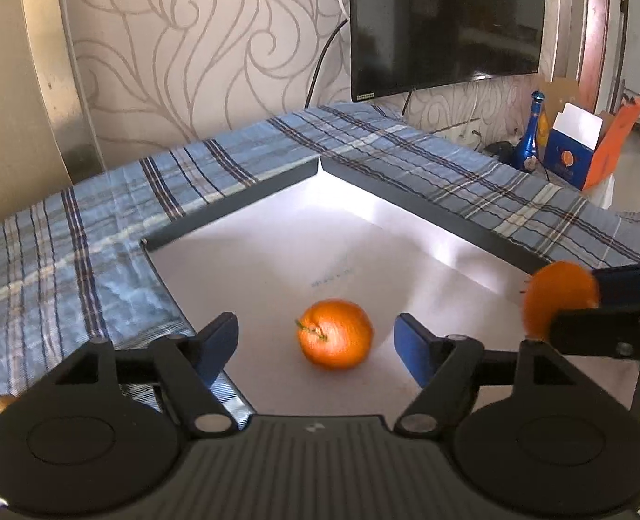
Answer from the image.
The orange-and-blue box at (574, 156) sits 1.02m from the camera.
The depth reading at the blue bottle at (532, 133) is 1.03m.
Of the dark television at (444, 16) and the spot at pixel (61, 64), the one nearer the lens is the spot at pixel (61, 64).
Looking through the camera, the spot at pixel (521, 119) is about 1.28m away.
